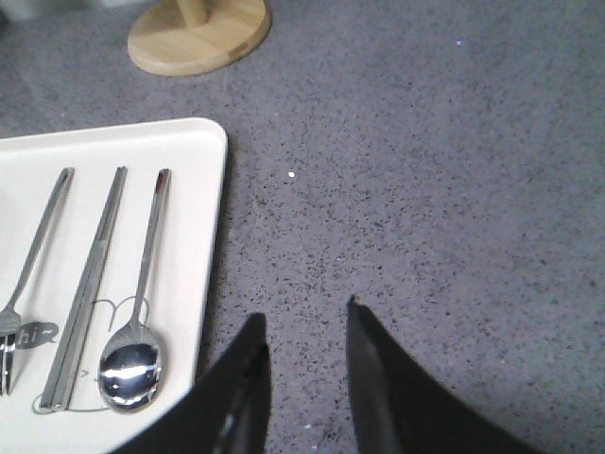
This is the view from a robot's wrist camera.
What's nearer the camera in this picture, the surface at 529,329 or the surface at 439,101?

The surface at 529,329

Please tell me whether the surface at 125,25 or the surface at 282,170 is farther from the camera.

The surface at 125,25

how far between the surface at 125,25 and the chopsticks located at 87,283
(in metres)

0.342 metres

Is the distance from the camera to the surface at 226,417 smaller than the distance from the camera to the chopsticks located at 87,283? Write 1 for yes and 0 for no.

1

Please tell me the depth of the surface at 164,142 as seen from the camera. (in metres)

0.390 metres

